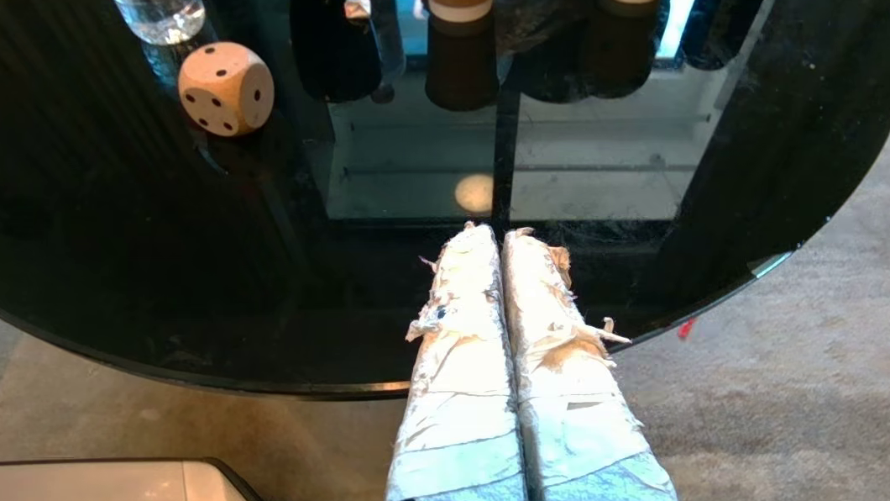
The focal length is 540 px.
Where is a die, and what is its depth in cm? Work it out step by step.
Pixel: (224, 77)
Endpoints: (178, 89), (274, 89)
Size in the image = 274 - 178 = 96 px
True size ~ 6.5 cm
Distance from the camera = focal length * true size / size in the image = 540 * 6.5 / 96 = 36.6 cm
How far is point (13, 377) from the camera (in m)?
0.78
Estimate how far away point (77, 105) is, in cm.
43.4
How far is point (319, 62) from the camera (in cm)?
45.6
